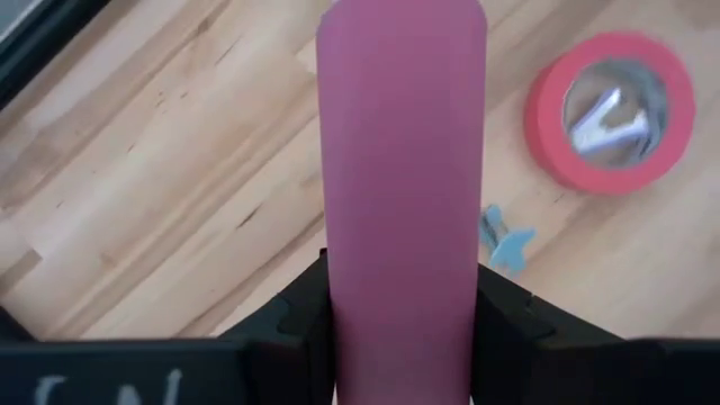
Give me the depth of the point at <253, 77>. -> 296 millimetres
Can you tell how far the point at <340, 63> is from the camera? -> 63 millimetres
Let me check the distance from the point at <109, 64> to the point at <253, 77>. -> 119 millimetres
